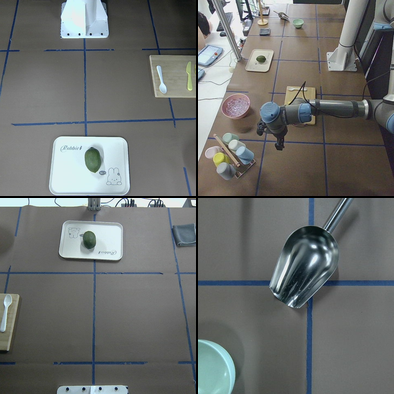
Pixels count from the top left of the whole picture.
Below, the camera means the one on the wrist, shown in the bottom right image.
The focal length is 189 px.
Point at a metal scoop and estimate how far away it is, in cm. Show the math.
Position in the image: (303, 265)
Opposite edges: (287, 239), (338, 259)
Size in pixels = sqrt((338 - 287)**2 + (259 - 239)**2) = 55 px
Actual size ~ 9.5 cm
Distance from the camera = focal length * actual size / size in pixels = 189 * 9.5 / 55 = 32.6 cm
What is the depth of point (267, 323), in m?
0.36
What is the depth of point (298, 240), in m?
0.33
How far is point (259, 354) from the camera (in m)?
0.36
